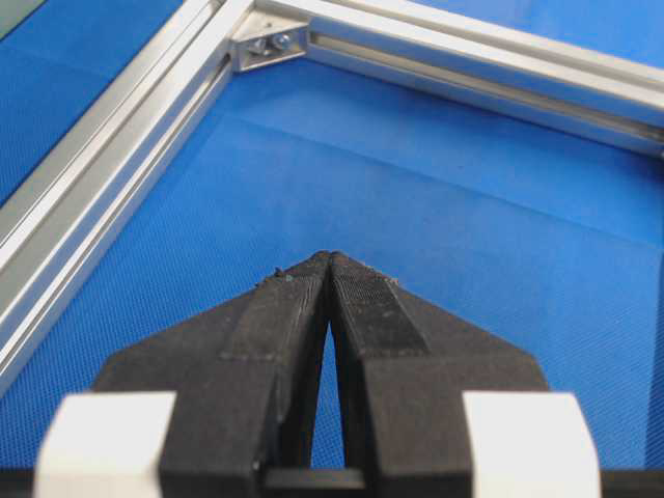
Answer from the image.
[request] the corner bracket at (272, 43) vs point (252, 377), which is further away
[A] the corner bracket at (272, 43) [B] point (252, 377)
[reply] [A] the corner bracket at (272, 43)
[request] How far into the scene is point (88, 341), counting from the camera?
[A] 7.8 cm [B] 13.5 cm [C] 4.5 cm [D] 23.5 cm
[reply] [D] 23.5 cm
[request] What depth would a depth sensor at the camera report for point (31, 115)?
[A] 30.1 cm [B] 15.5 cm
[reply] [A] 30.1 cm
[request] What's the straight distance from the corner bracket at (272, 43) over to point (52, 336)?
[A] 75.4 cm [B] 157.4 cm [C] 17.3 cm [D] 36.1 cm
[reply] [C] 17.3 cm
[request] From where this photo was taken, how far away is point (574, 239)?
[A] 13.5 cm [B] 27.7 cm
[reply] [B] 27.7 cm
